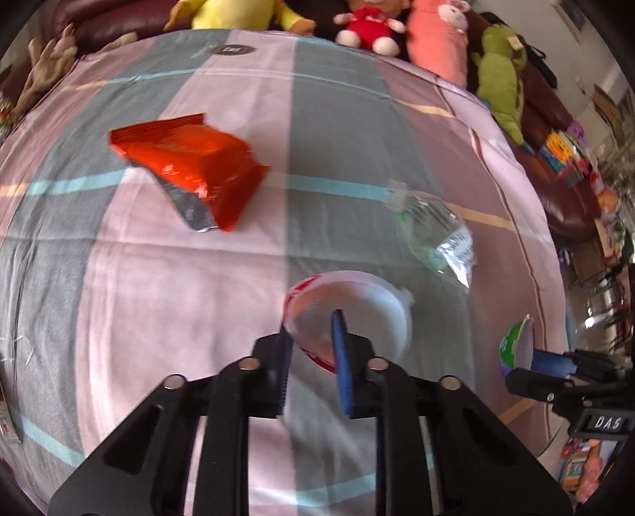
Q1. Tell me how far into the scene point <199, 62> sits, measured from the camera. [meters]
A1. 0.248 m.

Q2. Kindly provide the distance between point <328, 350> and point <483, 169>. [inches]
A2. 13.5 in.

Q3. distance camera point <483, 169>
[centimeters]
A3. 27.5 cm.

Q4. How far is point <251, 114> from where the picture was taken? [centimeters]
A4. 20.3 cm.

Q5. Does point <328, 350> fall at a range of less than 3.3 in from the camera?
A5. No.

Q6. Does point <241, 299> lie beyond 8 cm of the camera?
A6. Yes.

